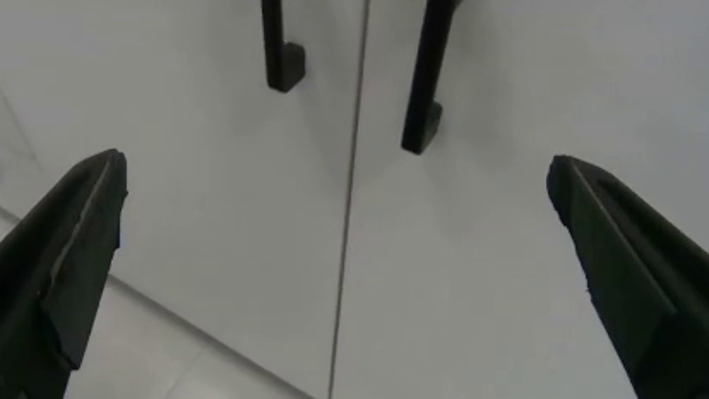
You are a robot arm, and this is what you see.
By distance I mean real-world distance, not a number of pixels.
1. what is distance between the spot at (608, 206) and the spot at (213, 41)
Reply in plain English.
Going straight from the spot at (608, 206) to the spot at (213, 41) covers 30.0 centimetres.
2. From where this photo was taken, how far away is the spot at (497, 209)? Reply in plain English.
The spot at (497, 209) sits 34.5 centimetres from the camera.
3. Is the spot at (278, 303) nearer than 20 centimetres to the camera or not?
No
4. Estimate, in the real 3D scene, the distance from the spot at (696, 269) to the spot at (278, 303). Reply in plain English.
A string stretched from the spot at (696, 269) to the spot at (278, 303) would measure 51.4 centimetres.
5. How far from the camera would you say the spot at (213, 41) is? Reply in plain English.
The depth at the spot at (213, 41) is 35.5 centimetres.
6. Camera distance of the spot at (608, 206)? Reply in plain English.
The spot at (608, 206) is at a depth of 11.1 centimetres.
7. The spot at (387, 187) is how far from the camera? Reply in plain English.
Seen from the camera, the spot at (387, 187) lies at a depth of 37.8 centimetres.
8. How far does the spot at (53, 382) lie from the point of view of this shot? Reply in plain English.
The camera is separated from the spot at (53, 382) by 8.6 centimetres.
